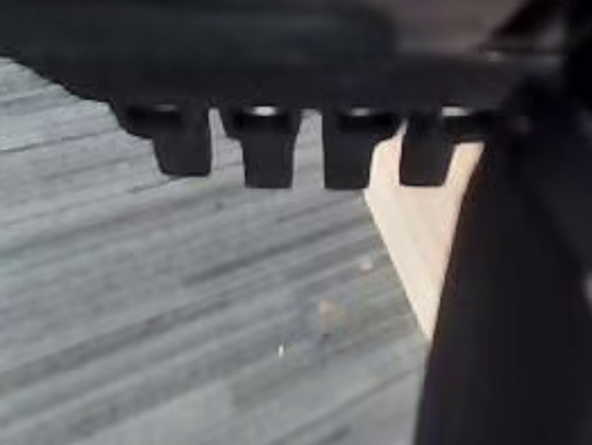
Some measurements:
Query: how far between the spot at (x=51, y=359) and the spot at (x=361, y=53)
[a] 58.2 centimetres
[b] 99.9 centimetres
Result: a
Query: How much farther away does the spot at (x=354, y=234) sit than the spot at (x=432, y=51)?
[a] 14.4 centimetres
[b] 24.3 centimetres
[c] 68.6 centimetres
[d] 40.8 centimetres
Result: c
Query: Check if the spot at (x=425, y=246) is closer to camera than the spot at (x=361, y=53).
[a] No
[b] Yes
Result: a
Query: How far away does the spot at (x=180, y=357) sit from the point where this was shot?
[a] 30.1 centimetres
[b] 62.9 centimetres
Result: b
Query: Can you tell me whether the spot at (x=51, y=359) or the spot at (x=257, y=132) is closer to the camera?
[a] the spot at (x=51, y=359)
[b] the spot at (x=257, y=132)
Result: b
Query: How far do you reckon the spot at (x=354, y=234) is from the spot at (x=257, y=132)?
[a] 98.0 centimetres
[b] 41.7 centimetres
[c] 27.2 centimetres
[d] 63.9 centimetres
Result: d
